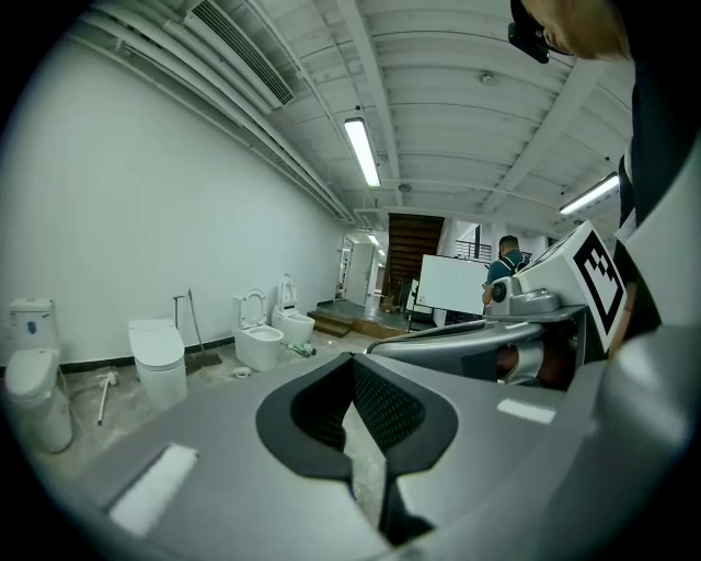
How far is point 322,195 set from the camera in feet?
9.165

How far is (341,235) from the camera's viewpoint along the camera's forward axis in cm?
462.9

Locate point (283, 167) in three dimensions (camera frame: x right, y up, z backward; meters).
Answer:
(-1.045, 1.591, -2.051)

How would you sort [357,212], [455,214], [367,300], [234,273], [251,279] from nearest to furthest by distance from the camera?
1. [234,273]
2. [251,279]
3. [455,214]
4. [357,212]
5. [367,300]

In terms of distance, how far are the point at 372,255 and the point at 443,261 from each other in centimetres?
291.9

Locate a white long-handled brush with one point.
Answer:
[105, 392]

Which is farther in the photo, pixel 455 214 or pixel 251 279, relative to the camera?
pixel 455 214

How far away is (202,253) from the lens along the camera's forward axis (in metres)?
1.341

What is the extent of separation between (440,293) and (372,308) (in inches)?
99.15

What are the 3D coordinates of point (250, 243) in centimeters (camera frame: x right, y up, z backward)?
(-136.0, 41.5, -192.5)

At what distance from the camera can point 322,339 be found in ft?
8.785

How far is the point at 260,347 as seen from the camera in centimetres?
140.0

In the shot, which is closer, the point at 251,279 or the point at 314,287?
the point at 251,279

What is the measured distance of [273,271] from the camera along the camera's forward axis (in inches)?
94.69

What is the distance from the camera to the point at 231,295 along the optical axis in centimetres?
176.0

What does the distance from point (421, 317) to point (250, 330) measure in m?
3.528

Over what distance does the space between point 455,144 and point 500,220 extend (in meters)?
1.895

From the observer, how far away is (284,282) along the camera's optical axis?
2.350 m
